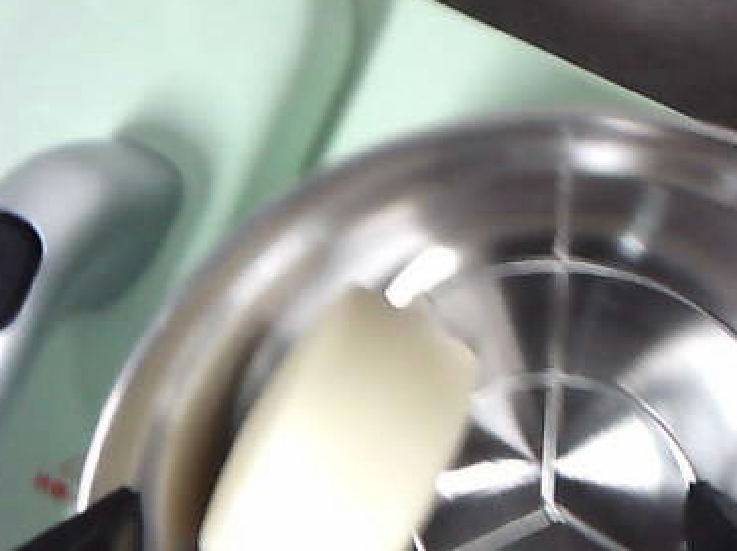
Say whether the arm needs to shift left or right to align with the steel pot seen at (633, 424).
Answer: Right.
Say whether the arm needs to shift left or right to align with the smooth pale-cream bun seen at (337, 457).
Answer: Left.
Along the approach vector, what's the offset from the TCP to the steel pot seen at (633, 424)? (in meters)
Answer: 0.058 meters.
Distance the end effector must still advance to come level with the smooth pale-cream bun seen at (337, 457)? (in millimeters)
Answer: 27 millimeters.
